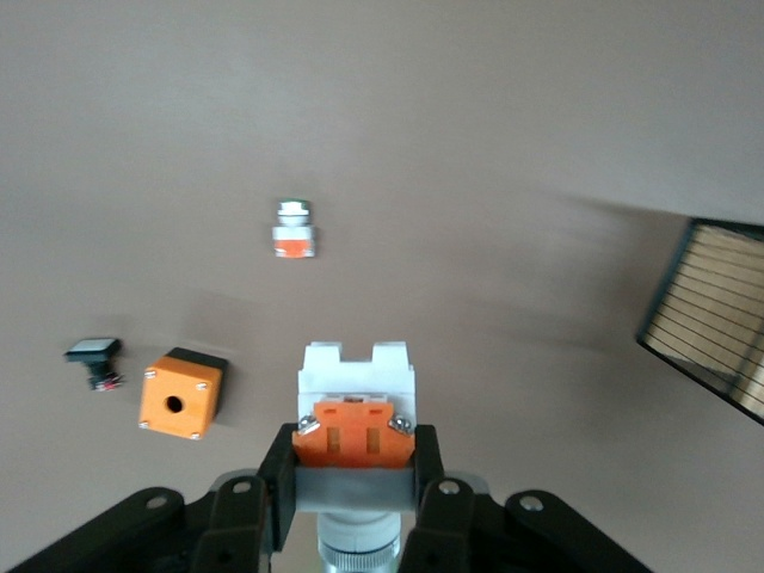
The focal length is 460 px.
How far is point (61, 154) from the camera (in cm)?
51.3
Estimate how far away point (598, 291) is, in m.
0.545
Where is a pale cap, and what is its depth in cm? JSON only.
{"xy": [96, 352], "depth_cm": 54.1}
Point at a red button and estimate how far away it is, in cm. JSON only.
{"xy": [353, 413], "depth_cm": 13.9}
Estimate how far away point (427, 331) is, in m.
0.559
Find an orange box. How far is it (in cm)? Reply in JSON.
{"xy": [178, 395], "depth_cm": 51.5}
